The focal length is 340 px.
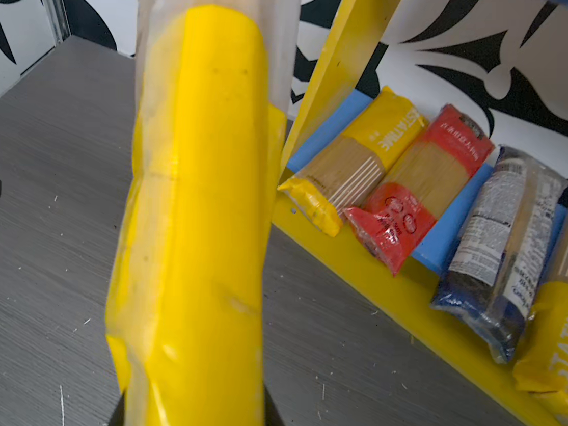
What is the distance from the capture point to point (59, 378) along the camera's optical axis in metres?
0.393

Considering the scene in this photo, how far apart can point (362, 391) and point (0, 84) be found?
34.35 inches

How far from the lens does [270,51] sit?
0.321 feet

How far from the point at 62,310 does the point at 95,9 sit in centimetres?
63.0

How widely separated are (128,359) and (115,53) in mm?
817

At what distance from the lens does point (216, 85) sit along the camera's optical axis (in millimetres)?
80

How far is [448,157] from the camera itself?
0.506m

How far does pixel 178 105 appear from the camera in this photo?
0.256 feet

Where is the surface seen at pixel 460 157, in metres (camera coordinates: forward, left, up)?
(0.515, -0.218, 0.071)

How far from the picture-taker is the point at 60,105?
59.0cm

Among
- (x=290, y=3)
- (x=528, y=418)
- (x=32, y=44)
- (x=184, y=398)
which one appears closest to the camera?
(x=184, y=398)

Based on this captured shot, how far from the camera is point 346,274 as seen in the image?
57.7 centimetres

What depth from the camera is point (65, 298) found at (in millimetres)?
436

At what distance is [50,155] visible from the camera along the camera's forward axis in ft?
1.746

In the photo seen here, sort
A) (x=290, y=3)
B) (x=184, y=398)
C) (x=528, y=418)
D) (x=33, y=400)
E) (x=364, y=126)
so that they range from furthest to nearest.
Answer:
(x=528, y=418) > (x=364, y=126) > (x=33, y=400) > (x=290, y=3) > (x=184, y=398)

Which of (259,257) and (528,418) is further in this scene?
(528,418)

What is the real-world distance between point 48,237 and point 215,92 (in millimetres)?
523

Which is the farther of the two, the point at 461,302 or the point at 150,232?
the point at 461,302

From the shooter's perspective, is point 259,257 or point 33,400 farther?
point 33,400

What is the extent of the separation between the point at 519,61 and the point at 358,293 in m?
0.412

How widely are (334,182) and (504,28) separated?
1.215 feet

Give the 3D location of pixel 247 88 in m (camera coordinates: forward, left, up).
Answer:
(0.085, 0.009, 0.030)

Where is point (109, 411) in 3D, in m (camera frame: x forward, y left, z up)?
(0.398, 0.212, -0.228)
